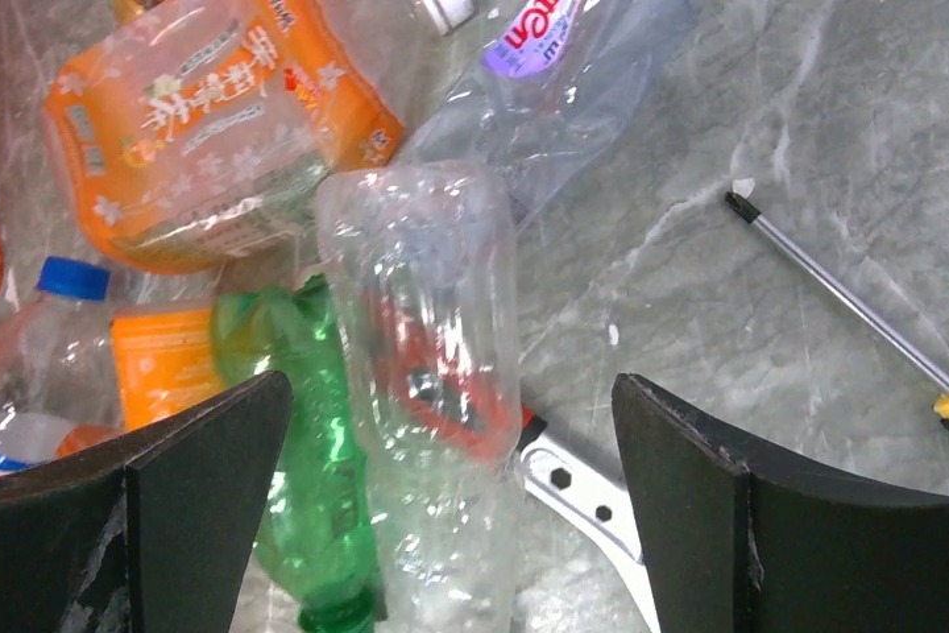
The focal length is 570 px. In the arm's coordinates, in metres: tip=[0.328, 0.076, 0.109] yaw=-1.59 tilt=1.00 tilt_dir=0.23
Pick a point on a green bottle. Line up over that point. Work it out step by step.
Green bottle: pixel (274, 329)
Where the gripper would land: (544, 376)
Gap right in the image ≈ -0.085 m
Gap up in the image ≈ 0.017 m
Image right, in the arm's axes = (cos(yaw), sin(yaw)) = (cos(-1.59), sin(-1.59)) = (-0.019, -1.000)
Image up, in the arm's axes = (-sin(yaw), cos(yaw)) = (1.000, -0.019)
Move = gap right × image right + gap up × image up = -0.085 × (-0.019, -1.000) + 0.017 × (1.000, -0.019) = (0.019, 0.085) m
New position = tip + move = (0.328, 0.076) + (0.019, 0.085) = (0.347, 0.161) m
Length of the move = √(0.019² + 0.085²) = 0.087 m
Lined up before moving (within 0.02 m)? 0.087 ≥ 0.02, so no
